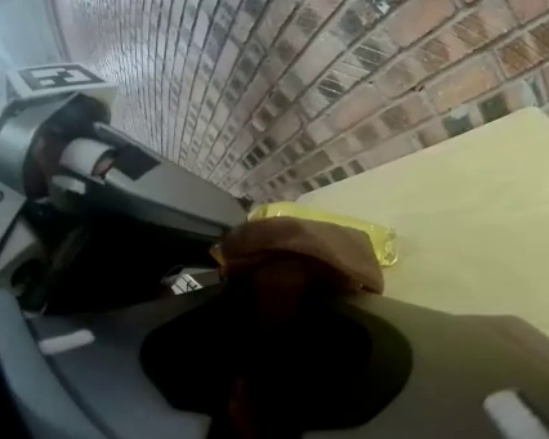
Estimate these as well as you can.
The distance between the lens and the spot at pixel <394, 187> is 286 mm.
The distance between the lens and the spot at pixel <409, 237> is 201 mm.
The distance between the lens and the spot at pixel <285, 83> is 360 mm.
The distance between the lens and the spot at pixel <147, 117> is 1015 mm.
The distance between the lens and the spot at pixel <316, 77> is 313 mm.
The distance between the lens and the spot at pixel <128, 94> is 972 mm.
